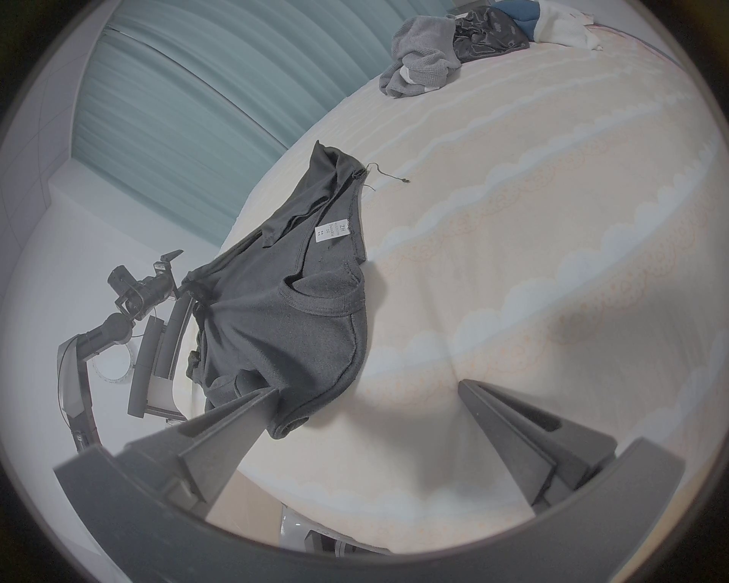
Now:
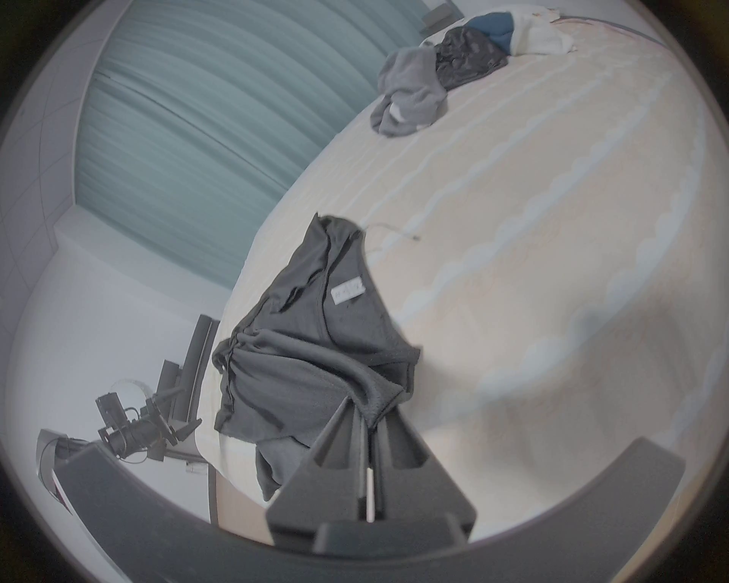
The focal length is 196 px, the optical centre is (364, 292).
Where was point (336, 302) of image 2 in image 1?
[317, 240]
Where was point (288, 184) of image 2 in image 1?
[290, 143]
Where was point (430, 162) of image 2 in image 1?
[432, 117]
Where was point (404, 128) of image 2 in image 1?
[412, 89]
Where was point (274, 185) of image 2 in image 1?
[276, 145]
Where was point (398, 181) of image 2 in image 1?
[397, 133]
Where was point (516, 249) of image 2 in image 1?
[508, 191]
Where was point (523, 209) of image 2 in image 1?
[519, 157]
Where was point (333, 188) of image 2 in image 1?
[332, 143]
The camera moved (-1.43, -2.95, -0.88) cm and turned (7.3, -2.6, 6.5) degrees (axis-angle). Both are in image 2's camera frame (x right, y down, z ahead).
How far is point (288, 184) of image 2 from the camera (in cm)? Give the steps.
In image 1: (290, 143)
Lens distortion: too large to triangulate
Depth ≈ 139.2 cm
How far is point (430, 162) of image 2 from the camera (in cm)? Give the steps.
In image 1: (432, 117)
Lens distortion: too large to triangulate
Depth ≈ 19.9 cm
